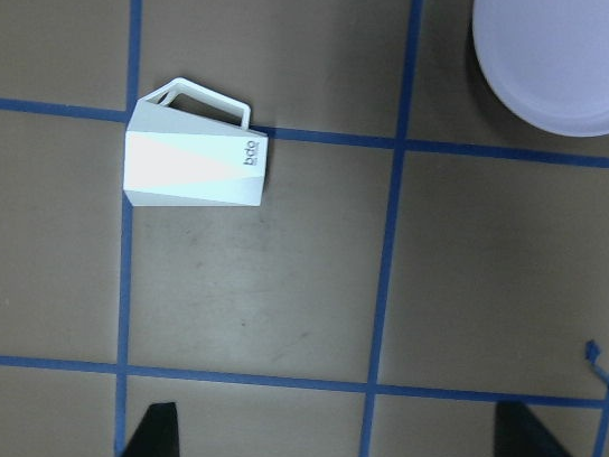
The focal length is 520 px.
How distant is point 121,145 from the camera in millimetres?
442

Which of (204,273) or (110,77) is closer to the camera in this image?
(110,77)

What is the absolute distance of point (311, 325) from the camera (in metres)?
0.485

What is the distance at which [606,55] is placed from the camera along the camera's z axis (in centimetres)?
44.8

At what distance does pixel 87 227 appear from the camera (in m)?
0.455

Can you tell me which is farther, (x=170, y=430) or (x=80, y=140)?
(x=80, y=140)

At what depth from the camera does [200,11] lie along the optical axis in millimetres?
422

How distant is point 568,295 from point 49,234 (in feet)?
1.576

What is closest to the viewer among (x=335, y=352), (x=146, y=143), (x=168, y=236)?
(x=146, y=143)

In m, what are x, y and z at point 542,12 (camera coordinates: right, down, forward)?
(0.201, -0.183, 0.436)

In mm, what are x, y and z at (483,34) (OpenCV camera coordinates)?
(148, -162, 428)

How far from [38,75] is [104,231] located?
0.140 m

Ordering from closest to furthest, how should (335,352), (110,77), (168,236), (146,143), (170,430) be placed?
1. (170,430)
2. (146,143)
3. (110,77)
4. (168,236)
5. (335,352)

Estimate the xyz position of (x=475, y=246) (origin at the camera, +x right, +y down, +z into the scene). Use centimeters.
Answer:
(15.7, 1.7, 47.9)

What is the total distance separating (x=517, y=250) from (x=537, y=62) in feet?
0.551

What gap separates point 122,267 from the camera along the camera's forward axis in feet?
1.520

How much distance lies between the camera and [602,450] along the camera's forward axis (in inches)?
21.05

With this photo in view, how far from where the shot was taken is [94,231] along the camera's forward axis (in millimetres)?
455

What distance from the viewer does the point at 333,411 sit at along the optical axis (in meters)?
0.506

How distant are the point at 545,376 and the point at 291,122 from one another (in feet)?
1.145

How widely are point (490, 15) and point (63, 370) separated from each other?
0.492 metres

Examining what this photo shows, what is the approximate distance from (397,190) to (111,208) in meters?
0.254
